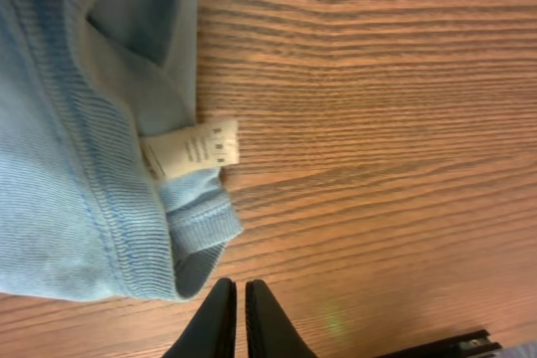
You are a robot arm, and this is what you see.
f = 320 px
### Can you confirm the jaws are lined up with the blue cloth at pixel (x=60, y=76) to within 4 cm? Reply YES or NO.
NO

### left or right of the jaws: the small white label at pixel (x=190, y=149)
left

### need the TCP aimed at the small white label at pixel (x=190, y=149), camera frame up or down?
up

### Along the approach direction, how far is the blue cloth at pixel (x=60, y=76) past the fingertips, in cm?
3.0 cm

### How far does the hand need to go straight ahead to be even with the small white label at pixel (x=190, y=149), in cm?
4.7 cm

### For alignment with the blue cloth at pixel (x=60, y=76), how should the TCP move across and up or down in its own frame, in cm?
5.5 cm left; 5.9 cm up

